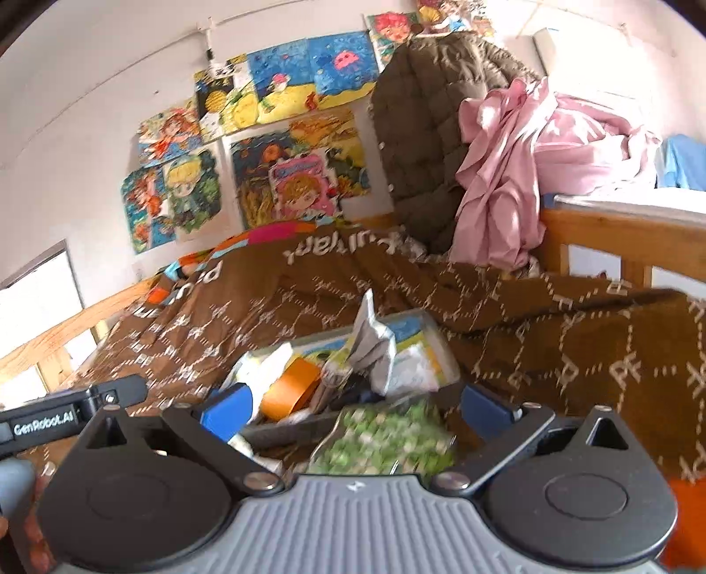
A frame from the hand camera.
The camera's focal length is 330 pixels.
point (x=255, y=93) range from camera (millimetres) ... 1093
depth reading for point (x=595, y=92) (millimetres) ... 1078
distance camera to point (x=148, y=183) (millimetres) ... 1165
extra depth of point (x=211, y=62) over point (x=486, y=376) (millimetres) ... 650
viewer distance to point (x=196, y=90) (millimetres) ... 1063
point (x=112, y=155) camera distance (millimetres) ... 1105
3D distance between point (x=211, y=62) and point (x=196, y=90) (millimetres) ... 149
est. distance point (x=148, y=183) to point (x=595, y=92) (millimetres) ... 2233
